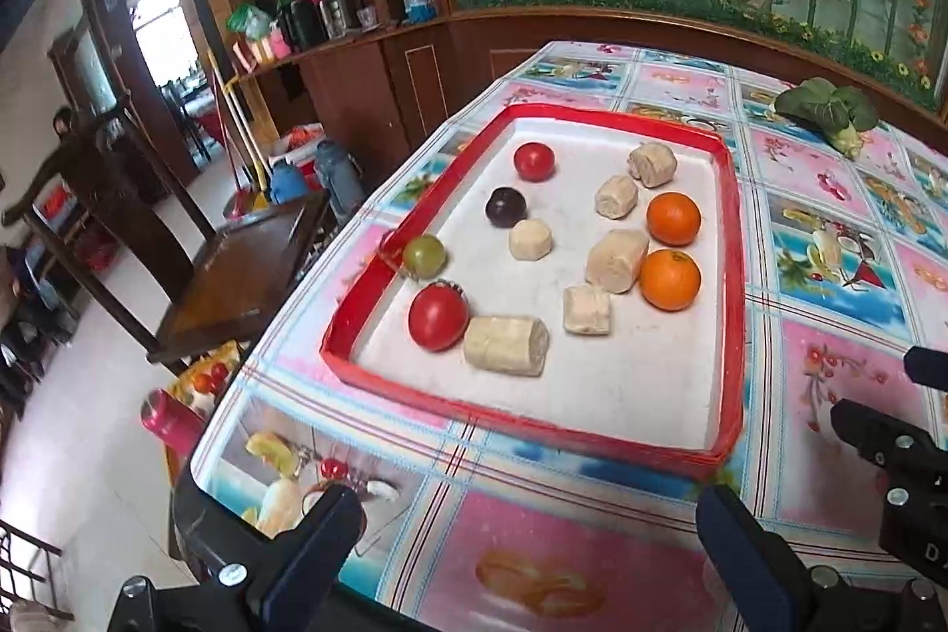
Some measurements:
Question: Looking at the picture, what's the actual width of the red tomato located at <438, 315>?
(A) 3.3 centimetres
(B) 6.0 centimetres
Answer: A

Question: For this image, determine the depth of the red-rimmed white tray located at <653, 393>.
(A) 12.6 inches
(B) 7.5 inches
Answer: B

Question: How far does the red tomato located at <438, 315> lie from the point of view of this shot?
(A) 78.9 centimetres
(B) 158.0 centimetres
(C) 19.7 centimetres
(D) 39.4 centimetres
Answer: C

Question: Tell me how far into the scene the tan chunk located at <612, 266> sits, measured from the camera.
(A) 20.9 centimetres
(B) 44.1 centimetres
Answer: A

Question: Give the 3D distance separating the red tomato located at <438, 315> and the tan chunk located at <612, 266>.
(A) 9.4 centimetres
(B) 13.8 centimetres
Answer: A

